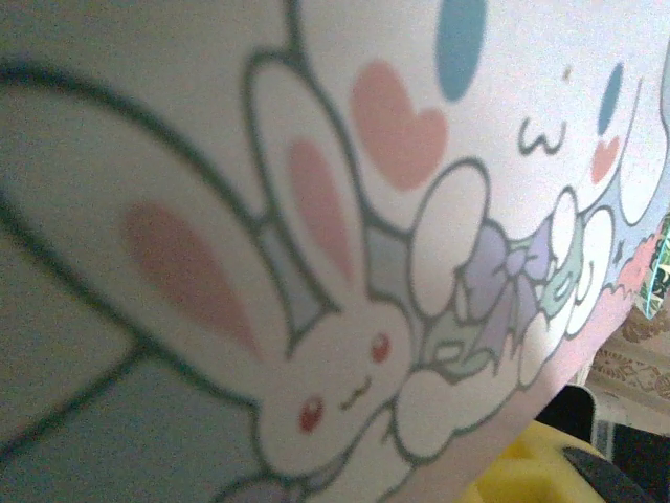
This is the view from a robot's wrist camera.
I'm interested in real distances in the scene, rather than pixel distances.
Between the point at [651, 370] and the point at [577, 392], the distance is 18.6 inches.
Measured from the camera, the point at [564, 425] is 5.9 inches away.
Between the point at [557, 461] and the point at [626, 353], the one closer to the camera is the point at [557, 461].
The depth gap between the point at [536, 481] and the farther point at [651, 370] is 17.7 inches.
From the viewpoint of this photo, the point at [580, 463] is 2.3 inches away.
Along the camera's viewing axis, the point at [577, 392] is 6.0 inches out.
